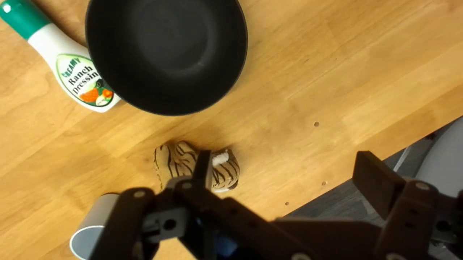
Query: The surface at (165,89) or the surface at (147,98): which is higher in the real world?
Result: The surface at (147,98).
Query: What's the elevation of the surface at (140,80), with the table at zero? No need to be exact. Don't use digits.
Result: Twenty-six millimetres.
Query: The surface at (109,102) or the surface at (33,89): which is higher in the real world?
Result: The surface at (109,102).
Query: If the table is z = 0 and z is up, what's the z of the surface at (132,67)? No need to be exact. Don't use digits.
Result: Twenty millimetres.
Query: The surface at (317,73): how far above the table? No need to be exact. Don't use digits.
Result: Zero millimetres.
